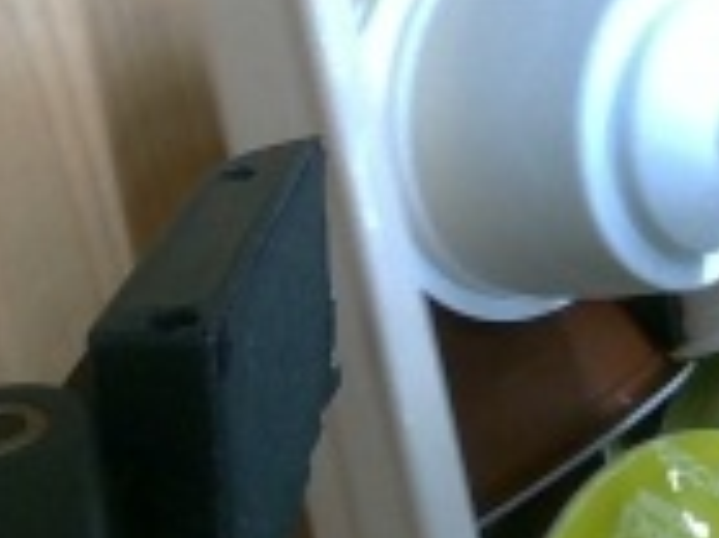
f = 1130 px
Estimate how far from the lens the spot at (556, 468) is. [inches] Tell me briefly.
Answer: Maybe 5.4 in.
Is the spot at (525, 426) or the spot at (597, 214) the nearer one? Tell me briefly.
Answer: The spot at (597, 214), I think.
At what distance from the camera does the spot at (64, 173) appear? [inches] Tell me briefly.
Answer: 6.0 in.
From the camera, how far is the spot at (519, 468)? [inches] Tell me briefly.
Answer: About 5.3 in.
Camera-to-spot at (690, 59) range? [inches] Tell me briefly.
Answer: Roughly 4.2 in.
Please estimate how far the spot at (690, 59) lies from the spot at (597, 214). [inches] Answer in a sentence.
Answer: It's about 0.7 in.
